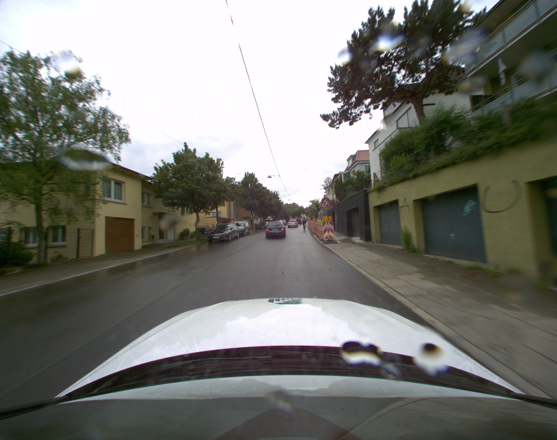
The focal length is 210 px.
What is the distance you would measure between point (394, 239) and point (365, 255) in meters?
3.40

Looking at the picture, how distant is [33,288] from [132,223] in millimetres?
10746

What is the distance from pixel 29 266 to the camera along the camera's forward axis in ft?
30.2

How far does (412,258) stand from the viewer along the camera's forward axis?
6952mm

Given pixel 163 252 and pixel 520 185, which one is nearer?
pixel 520 185

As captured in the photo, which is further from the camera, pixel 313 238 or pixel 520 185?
pixel 313 238

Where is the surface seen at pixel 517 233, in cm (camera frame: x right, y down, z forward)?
(513, 31, 455)

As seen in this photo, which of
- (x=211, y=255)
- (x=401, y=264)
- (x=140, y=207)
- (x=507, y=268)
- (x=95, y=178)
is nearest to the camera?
(x=507, y=268)

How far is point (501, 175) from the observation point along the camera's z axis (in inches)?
189

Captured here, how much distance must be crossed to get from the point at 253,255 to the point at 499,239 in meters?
7.64

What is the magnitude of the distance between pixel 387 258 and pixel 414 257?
938 mm

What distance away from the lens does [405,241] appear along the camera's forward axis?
8820 mm

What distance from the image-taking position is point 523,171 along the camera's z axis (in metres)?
4.35

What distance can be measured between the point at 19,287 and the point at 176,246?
9672mm

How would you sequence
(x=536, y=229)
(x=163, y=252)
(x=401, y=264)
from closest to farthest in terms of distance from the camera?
1. (x=536, y=229)
2. (x=401, y=264)
3. (x=163, y=252)

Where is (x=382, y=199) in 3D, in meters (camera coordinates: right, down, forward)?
(5.21, -1.00, 10.84)

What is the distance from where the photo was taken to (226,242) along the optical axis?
16.2m

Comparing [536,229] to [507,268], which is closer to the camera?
[536,229]

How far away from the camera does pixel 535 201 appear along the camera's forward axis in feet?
14.3

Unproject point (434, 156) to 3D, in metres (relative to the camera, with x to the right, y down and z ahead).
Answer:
(5.42, -2.18, 7.44)

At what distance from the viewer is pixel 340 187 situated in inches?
1297

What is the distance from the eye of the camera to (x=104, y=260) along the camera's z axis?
422 inches

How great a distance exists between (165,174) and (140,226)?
14.5 ft
